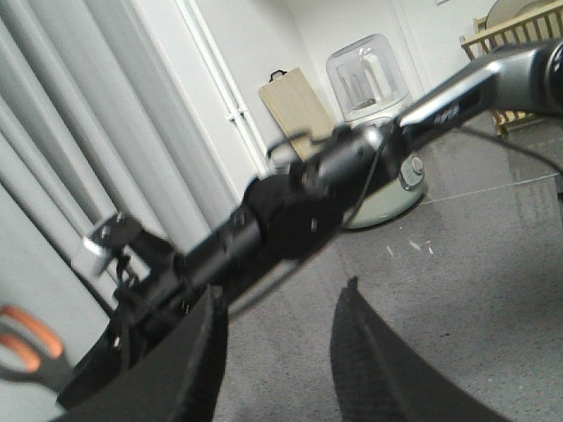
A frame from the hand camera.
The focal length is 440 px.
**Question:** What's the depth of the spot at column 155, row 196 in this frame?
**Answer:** roughly 35.4 inches

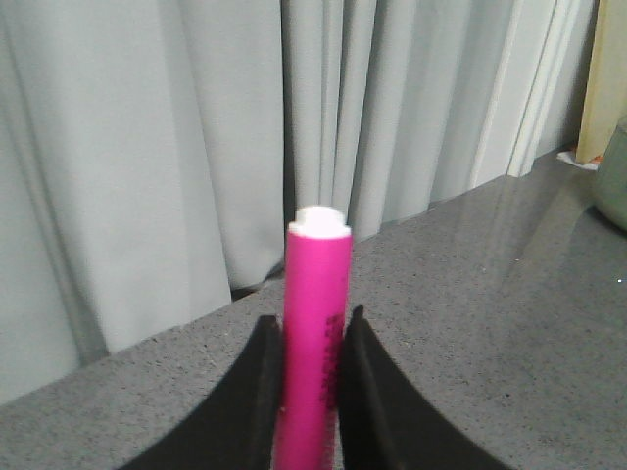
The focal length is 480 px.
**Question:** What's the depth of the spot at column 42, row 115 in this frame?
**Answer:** roughly 13.1 inches

